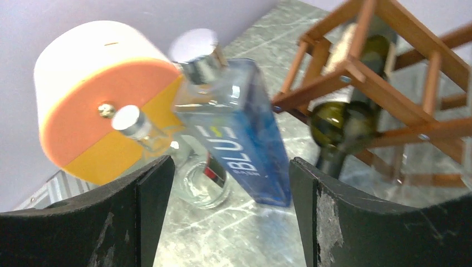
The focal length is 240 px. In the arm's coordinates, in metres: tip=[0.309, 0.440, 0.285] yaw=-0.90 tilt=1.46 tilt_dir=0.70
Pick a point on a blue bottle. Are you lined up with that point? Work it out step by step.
Blue bottle: pixel (221, 102)
Spot straight below the gripper: (288, 239)
Error right in the picture ~ -0.007 m
Error up in the picture ~ 0.045 m
Picture right, in the arm's axes = (cos(yaw), sin(yaw)) = (cos(-0.90), sin(-0.90)) = (0.622, -0.783)
Picture up, in the arm's axes = (-sin(yaw), cos(yaw)) = (0.783, 0.622)
Move = error right * picture right + error up * picture up = -0.007 * (0.622, -0.783) + 0.045 * (0.783, 0.622) = (0.031, 0.033) m
Target = tip + move = (0.309, 0.440) + (0.031, 0.033) = (0.340, 0.473) m
Length of the move = sqrt(0.031**2 + 0.033**2) = 0.045 m
Lined up (within 0.02 m)? 0.045 >= 0.02, so no
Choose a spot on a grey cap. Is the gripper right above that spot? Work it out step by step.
Grey cap: pixel (195, 53)
Spot straight below the gripper: (288, 239)
Error right in the picture ~ -0.013 m
Error up in the picture ~ 0.060 m
Picture right, in the arm's axes = (cos(yaw), sin(yaw)) = (cos(-0.90), sin(-0.90)) = (0.622, -0.783)
Picture up, in the arm's axes = (-sin(yaw), cos(yaw)) = (0.783, 0.622)
Move = error right * picture right + error up * picture up = -0.013 * (0.622, -0.783) + 0.060 * (0.783, 0.622) = (0.039, 0.047) m
Target = tip + move = (0.309, 0.440) + (0.039, 0.047) = (0.348, 0.487) m
Length of the move = sqrt(0.039**2 + 0.047**2) = 0.061 m
Lined up (within 0.02 m)? 0.061 >= 0.02, so no
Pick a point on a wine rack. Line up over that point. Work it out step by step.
Wine rack: pixel (425, 130)
Spot straight below the gripper: (288, 239)
Error right in the picture ~ 0.159 m
Error up in the picture ~ 0.062 m
Picture right, in the arm's axes = (cos(yaw), sin(yaw)) = (cos(-0.90), sin(-0.90)) = (0.622, -0.783)
Picture up, in the arm's axes = (-sin(yaw), cos(yaw)) = (0.783, 0.622)
Move = error right * picture right + error up * picture up = 0.159 * (0.622, -0.783) + 0.062 * (0.783, 0.622) = (0.147, -0.086) m
Target = tip + move = (0.309, 0.440) + (0.147, -0.086) = (0.456, 0.354) m
Length of the move = sqrt(0.147**2 + (-0.086)**2) = 0.170 m
Lined up before the move (within 0.02 m)? 0.170 >= 0.02, so no
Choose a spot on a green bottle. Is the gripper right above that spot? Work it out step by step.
Green bottle: pixel (343, 120)
Spot straight below the gripper: (288, 239)
Error right in the picture ~ 0.089 m
Error up in the picture ~ 0.084 m
Picture right, in the arm's axes = (cos(yaw), sin(yaw)) = (cos(-0.90), sin(-0.90)) = (0.622, -0.783)
Picture up, in the arm's axes = (-sin(yaw), cos(yaw)) = (0.783, 0.622)
Move = error right * picture right + error up * picture up = 0.089 * (0.622, -0.783) + 0.084 * (0.783, 0.622) = (0.121, -0.017) m
Target = tip + move = (0.309, 0.440) + (0.121, -0.017) = (0.430, 0.423) m
Length of the move = sqrt(0.121**2 + (-0.017)**2) = 0.122 m
Lined up (within 0.02 m)? 0.122 >= 0.02, so no
